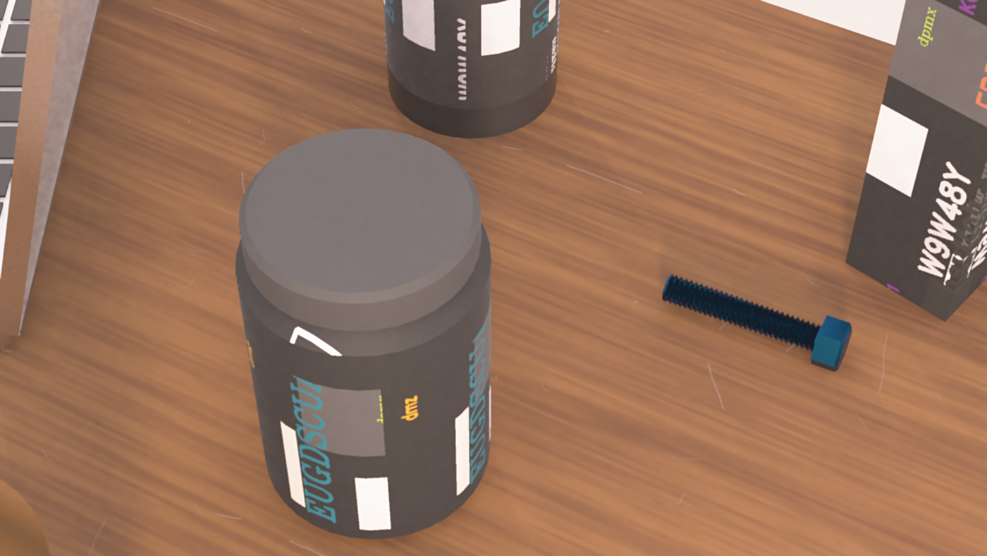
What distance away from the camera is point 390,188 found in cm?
47.5

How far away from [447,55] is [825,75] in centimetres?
15.4

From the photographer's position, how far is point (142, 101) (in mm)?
664

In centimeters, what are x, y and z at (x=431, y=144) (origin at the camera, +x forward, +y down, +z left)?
(48.6, -3.7, 1.7)

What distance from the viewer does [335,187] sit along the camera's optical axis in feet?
1.559

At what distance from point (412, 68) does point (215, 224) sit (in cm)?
9.1

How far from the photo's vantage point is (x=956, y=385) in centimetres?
57.4

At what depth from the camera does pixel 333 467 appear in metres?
0.502

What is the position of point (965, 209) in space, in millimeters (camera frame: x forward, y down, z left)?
(555, -22, -150)

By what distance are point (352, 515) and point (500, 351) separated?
91 mm

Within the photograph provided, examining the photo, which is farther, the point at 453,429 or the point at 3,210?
the point at 3,210

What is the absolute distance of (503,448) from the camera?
557 mm

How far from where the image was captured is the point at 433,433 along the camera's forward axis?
497mm

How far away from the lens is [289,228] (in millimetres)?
465

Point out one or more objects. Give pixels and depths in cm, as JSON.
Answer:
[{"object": "jar", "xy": [368, 330], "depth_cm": 45.8}]

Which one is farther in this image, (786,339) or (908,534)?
(786,339)

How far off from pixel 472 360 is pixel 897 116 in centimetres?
16.4

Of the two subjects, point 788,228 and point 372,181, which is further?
point 788,228
